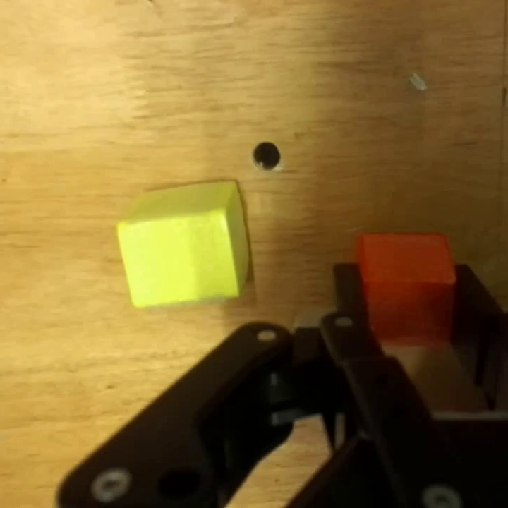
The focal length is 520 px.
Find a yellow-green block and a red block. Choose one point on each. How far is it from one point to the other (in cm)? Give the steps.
Yellow-green block: pixel (181, 230), depth ≈ 15.4 cm
Red block: pixel (407, 267), depth ≈ 15.7 cm
Offset in the image plane ≈ 6.9 cm
Depth offset = 15.7 - 15.4 = 0.3 cm
Distance = sqrt(offset in the image plane^2 + depth offset^2) = sqrt(6.9^2 + 0.3^2) = 6.9 cm
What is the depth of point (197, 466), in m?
0.083
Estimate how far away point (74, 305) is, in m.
0.193
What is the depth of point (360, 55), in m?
0.167
